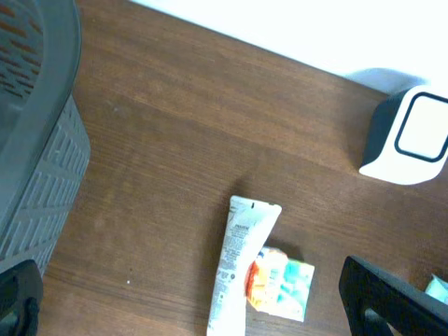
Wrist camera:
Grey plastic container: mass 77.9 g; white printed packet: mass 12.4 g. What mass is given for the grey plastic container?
77.9 g
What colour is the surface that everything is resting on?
Brown
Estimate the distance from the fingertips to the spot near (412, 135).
approx. 434 mm
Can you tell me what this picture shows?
Seen from above, a wooden-looking surface holds part of a grey perforated plastic container, a white printed packet, a small colourful wrapper and a white and dark device-like object, with dark gripper parts at the lower edges.
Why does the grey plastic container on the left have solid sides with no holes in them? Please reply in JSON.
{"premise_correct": false, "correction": "The grey plastic container's sides are not solid; they have rows of slots or holes."}
